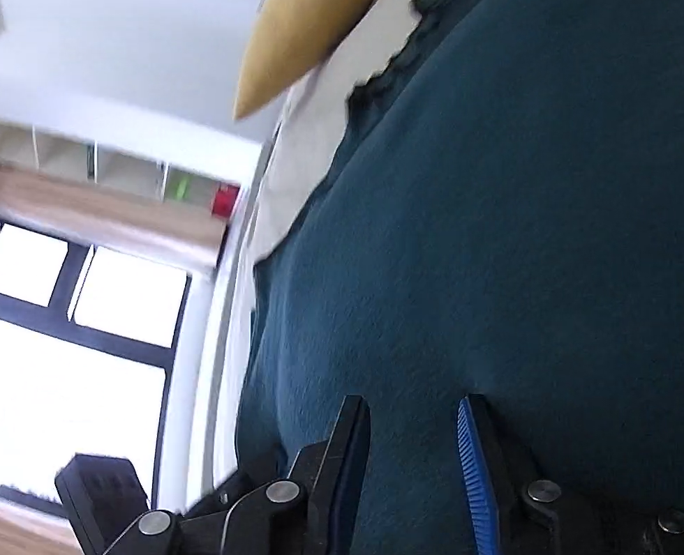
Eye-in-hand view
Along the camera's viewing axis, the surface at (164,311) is 2.5 metres out.
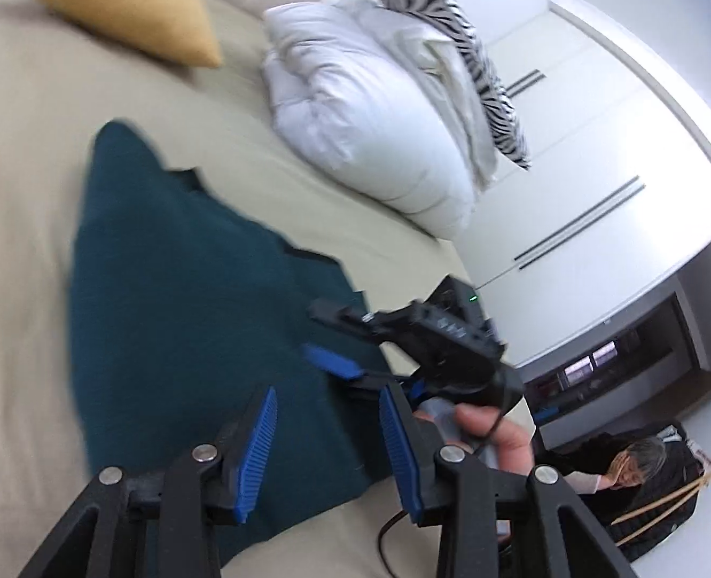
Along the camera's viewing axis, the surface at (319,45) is 0.5 metres out.
